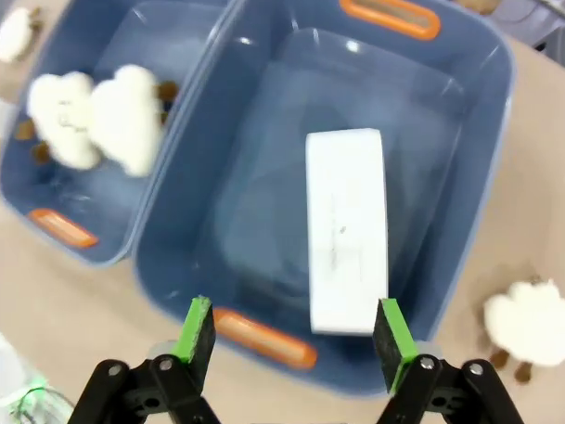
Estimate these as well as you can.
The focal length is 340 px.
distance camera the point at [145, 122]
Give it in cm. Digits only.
26.7
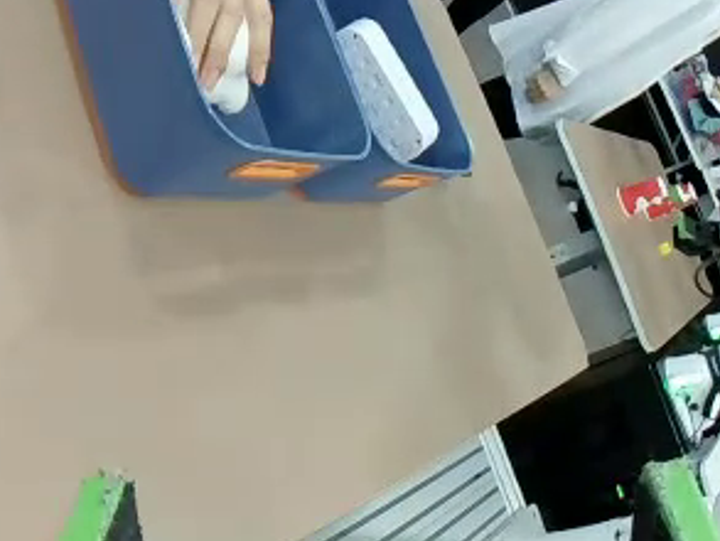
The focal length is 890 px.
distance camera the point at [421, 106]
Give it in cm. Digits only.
80.8
